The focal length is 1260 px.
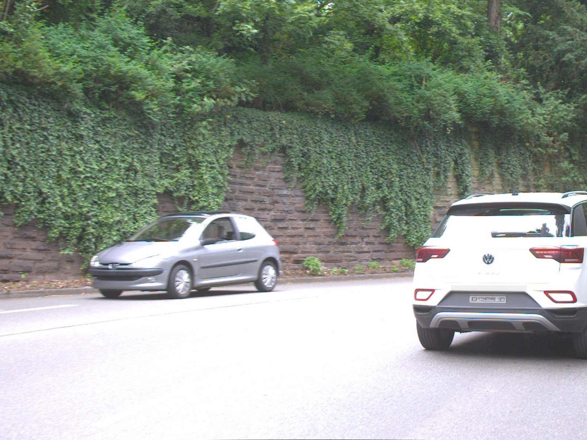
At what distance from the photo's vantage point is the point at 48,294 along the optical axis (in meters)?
21.3

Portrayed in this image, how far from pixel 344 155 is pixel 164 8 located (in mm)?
6054

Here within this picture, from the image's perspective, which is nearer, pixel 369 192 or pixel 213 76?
pixel 213 76

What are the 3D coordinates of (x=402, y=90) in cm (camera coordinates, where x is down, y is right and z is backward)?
(-313, 266, -3058)

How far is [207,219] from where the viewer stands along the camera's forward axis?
71.6 ft

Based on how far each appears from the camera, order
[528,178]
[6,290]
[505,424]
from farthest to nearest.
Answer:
1. [528,178]
2. [6,290]
3. [505,424]

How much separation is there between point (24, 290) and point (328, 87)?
11992mm

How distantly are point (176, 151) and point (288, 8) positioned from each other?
498cm

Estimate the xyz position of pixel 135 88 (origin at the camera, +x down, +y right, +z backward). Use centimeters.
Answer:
(-261, -317, -2516)

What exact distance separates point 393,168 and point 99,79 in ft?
29.7

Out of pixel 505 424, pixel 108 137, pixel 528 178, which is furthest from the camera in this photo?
pixel 528 178

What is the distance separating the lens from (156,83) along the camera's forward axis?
25.0 m

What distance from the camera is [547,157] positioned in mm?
36025

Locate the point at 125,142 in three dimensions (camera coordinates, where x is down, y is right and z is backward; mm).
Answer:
(-1514, -3284, -24662)

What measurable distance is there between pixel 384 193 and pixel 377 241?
119 centimetres

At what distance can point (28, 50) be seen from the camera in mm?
22677

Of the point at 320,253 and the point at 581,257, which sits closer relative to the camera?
the point at 581,257

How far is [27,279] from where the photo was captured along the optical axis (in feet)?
74.4

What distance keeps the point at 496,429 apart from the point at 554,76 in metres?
31.0

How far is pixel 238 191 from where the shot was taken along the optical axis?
27.4m

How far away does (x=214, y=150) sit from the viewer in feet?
86.9

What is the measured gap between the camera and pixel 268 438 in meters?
8.00

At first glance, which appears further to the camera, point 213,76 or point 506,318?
point 213,76
